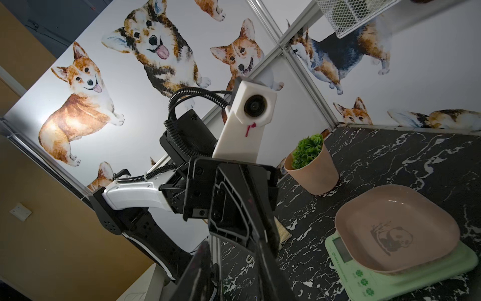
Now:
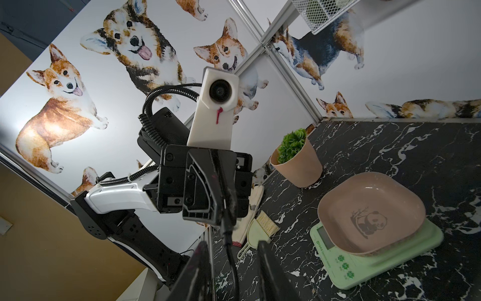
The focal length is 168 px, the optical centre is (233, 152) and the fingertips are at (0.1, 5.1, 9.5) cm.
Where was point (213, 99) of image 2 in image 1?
[247, 114]
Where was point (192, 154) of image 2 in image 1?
[222, 170]
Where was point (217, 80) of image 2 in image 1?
[253, 96]
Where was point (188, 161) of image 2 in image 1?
[217, 177]
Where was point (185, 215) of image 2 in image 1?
[211, 230]
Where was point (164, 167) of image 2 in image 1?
[193, 180]
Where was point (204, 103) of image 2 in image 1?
[238, 118]
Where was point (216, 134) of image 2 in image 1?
[244, 147]
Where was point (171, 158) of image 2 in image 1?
[201, 172]
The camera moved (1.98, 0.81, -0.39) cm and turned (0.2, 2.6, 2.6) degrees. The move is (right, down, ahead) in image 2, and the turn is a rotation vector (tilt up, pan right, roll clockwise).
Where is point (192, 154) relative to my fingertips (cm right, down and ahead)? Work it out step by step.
In image 1: (222, 170)
Lens distortion: small
Without the rotation = (222, 170) rotated by (-0.2, -2.6, -2.6) degrees = (215, 171)
Parallax in x = 215 - 192 = 23 px
Pixels from centre = 215 - 233 = -18 px
Depth = (focal length * move right - pixels from centre * move ahead) / parallax = (168 * 1.98 - (-18) * (-0.39)) / 23 = (332.64 - 7.02) / 23 = 325.62 / 23 = 14.2 cm
Right of the camera = (x - centre x) * depth / focal length = (192 - 233) * 14.2 / 168 = -3.5 cm
Down from the camera = (y - centre y) * depth / focal length = (154 - 152) * 14.2 / 168 = 0.2 cm
Offset = (right, down, depth) - fingertips = (-3.5, 0.2, 14.2) - (0.1, 5.1, 9.5) = (-3.6, -4.9, 4.7) cm
If I closed now, would that point be between the fingertips? no
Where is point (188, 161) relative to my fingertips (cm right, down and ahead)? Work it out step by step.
In image 1: (217, 177)
Lens distortion: small
Without the rotation = (217, 177) rotated by (-0.2, -2.6, -2.6) degrees = (210, 179)
Parallax in x = 210 - 188 = 22 px
Pixels from centre = 210 - 233 = -23 px
Depth = (focal length * move right - pixels from centre * move ahead) / parallax = (168 * 1.98 - (-23) * (-0.39)) / 22 = (332.64 - 8.97) / 22 = 323.67 / 22 = 14.7 cm
Right of the camera = (x - centre x) * depth / focal length = (188 - 233) * 14.7 / 168 = -3.9 cm
Down from the camera = (y - centre y) * depth / focal length = (161 - 152) * 14.7 / 168 = 0.8 cm
Offset = (right, down, depth) - fingertips = (-3.9, 0.8, 14.7) - (0.1, 5.1, 9.5) = (-4.0, -4.3, 5.2) cm
If I closed now, would that point be between the fingertips? no
